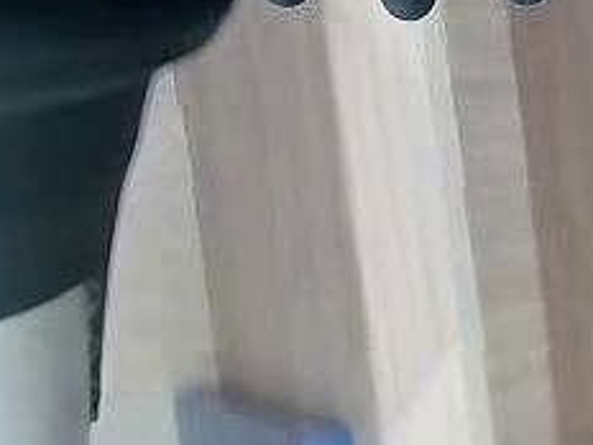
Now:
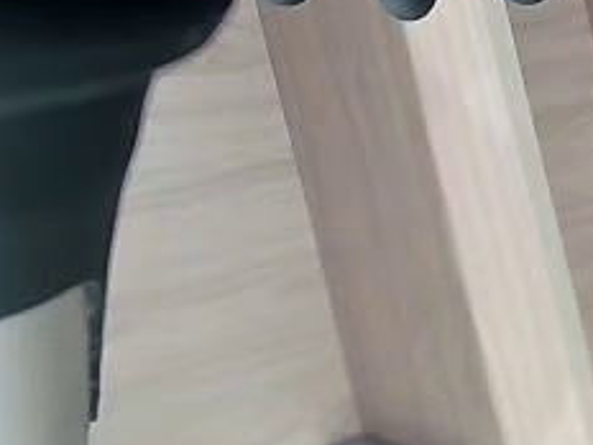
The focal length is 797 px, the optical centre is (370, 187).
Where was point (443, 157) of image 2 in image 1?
[352, 95]
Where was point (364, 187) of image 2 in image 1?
[265, 127]
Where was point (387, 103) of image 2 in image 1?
[300, 37]
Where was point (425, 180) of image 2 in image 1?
[331, 120]
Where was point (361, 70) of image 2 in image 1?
out of view
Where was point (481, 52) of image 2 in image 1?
out of view
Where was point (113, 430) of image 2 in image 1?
out of view
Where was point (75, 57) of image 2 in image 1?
on the gripper
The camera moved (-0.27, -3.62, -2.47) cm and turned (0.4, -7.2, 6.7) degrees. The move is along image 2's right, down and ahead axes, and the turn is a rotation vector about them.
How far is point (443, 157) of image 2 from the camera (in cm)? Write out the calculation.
Match in image 1: (352, 95)
Lens distortion: small
Corrected for the turn = (352, 95) rotated by (-0.4, 7.2, -6.7) degrees = (442, 97)
Shift in y = 97 − 157 = -60 px
Pixels from centre = 97 − 187 = -90 px
Depth = (focal length × move down − pixels from centre × move ahead) ÷ shift = (797 × (-3.62) − (-90) × (-2.47)) ÷ (-60) = (-2885.14 − 222.3) ÷ (-60) = -3107.44 ÷ (-60) = 51.8 cm
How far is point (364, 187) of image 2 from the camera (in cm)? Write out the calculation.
Match in image 1: (265, 127)
Lens distortion: small
Corrected for the turn = (265, 127) rotated by (-0.4, 7.2, -6.7) degrees = (360, 140)
Shift in y = 140 − 187 = -47 px
Pixels from centre = 140 − 187 = -47 px
Depth = (focal length × move down − pixels from centre × move ahead) ÷ shift = (797 × (-3.62) − (-47) × (-2.47)) ÷ (-47) = (-2885.14 − 116.09) ÷ (-47) = -3001.23 ÷ (-47) = 63.9 cm
